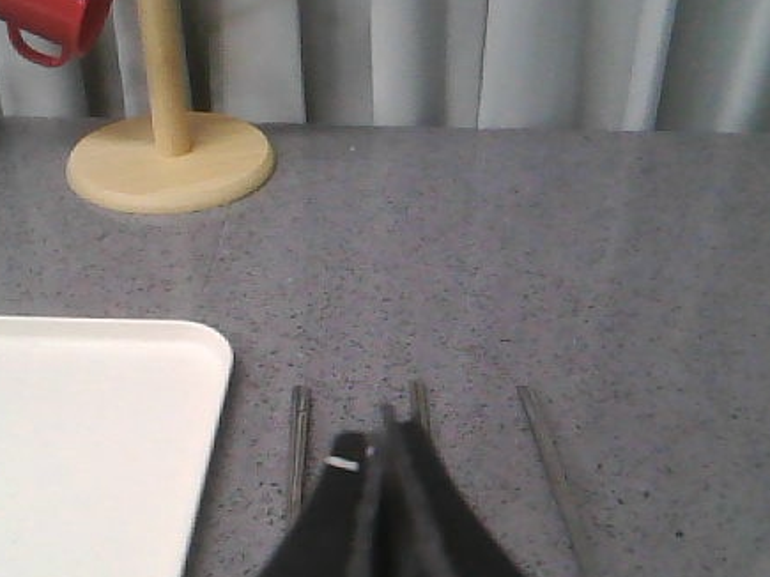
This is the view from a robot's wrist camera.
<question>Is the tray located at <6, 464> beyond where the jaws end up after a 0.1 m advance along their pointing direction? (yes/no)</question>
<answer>yes</answer>
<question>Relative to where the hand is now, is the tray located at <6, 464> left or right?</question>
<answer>left</answer>
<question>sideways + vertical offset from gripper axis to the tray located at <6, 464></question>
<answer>left by 0.169 m / down by 0.157 m</answer>
